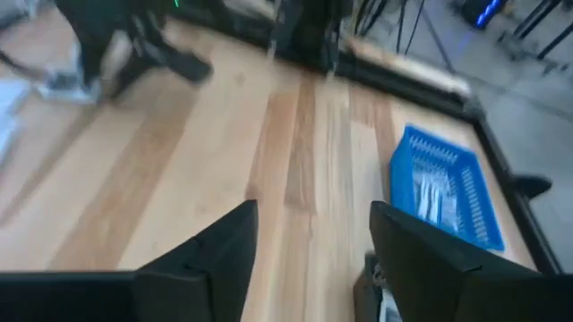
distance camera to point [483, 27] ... 3.75 m.
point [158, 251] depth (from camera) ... 0.25 m.
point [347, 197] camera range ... 0.36 m.
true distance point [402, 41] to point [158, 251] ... 3.06 m.
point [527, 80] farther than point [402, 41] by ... 0.48 m.
